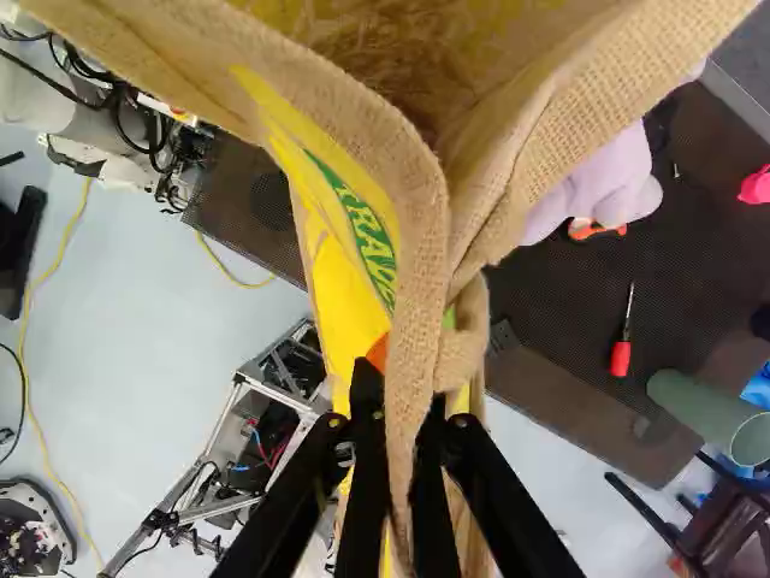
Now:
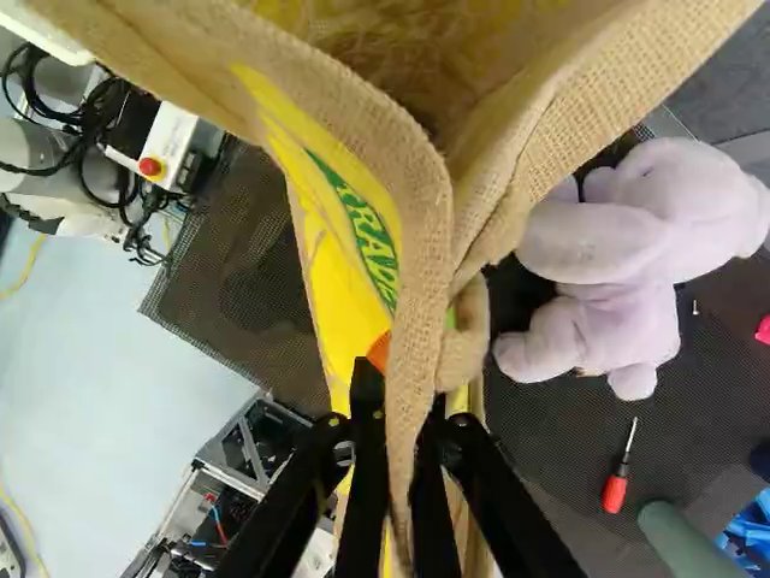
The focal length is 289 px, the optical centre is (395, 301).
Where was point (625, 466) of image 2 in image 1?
[627, 331]
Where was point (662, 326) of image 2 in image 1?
[632, 145]
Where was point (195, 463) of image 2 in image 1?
[236, 377]
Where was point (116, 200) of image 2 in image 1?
[147, 147]
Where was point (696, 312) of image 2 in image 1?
[677, 175]
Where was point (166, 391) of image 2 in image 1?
[198, 359]
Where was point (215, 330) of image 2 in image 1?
[248, 232]
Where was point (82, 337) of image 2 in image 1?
[117, 314]
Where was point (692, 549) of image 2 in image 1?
[700, 393]
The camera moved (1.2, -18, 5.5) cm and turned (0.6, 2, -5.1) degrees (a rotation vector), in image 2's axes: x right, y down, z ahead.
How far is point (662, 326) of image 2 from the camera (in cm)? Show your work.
Match in image 1: (632, 145)
Lens distortion: small
Without the rotation = (632, 145) rotated by (-0.6, -2, 5.1) degrees = (627, 174)
Parallax in y = 174 - 326 = -152 px
Pixels from centre = 174 - 301 = -127 px
Depth = (focal length * move down - pixels from centre * move ahead) / parallax = (289 * (-18) - (-127) * 5.5) / (-152) = (-5202 - (-698.5)) / (-152) = -4503.5 / (-152) = 29.6 cm
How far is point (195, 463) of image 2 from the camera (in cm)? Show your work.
Match in image 1: (236, 377)
Lens distortion: small
Without the rotation = (236, 377) rotated by (-0.6, -2, 5.1) degrees = (216, 367)
Parallax in y = 367 - 463 = -96 px
Pixels from centre = 367 - 301 = 66 px
Depth = (focal length * move down - pixels from centre * move ahead) / parallax = (289 * (-18) - 66 * 5.5) / (-96) = (-5202 - 363) / (-96) = -5565 / (-96) = 58.0 cm
